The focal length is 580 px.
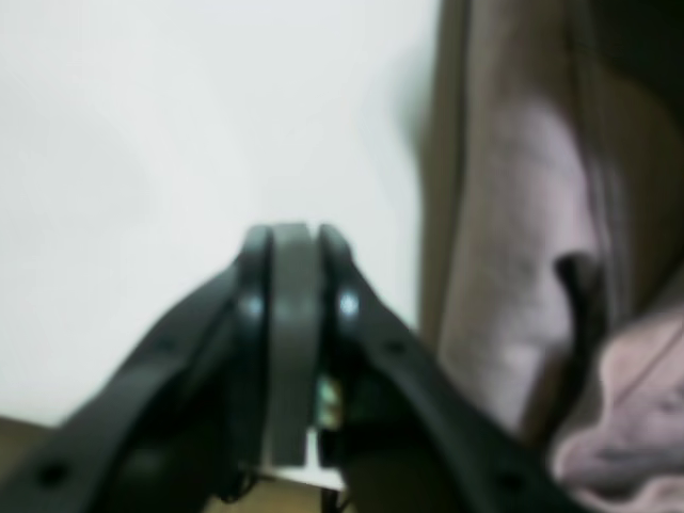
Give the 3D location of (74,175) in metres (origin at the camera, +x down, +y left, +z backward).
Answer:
(-0.018, 0.059, -0.124)

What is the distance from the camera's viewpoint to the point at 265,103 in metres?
0.130

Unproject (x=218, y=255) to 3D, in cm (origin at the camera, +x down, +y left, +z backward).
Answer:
(0.0, 3.0, -13.6)

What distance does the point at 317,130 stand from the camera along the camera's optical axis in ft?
0.443

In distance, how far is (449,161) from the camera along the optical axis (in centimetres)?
14.4

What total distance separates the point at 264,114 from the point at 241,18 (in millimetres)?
20

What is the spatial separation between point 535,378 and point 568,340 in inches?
0.44

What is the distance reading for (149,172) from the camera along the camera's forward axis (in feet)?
0.419

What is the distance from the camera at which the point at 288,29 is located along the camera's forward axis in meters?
0.127

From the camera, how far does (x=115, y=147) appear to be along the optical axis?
125 mm

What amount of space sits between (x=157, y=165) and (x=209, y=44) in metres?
0.028

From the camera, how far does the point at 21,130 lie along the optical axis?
0.389ft

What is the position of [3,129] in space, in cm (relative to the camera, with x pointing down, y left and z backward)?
(-2.7, 7.2, -11.8)

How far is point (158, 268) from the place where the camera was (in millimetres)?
134

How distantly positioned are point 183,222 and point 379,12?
6.4 centimetres

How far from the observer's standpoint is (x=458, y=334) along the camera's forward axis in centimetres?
14.1

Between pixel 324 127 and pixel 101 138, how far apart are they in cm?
5.0

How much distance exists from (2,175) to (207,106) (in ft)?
0.154
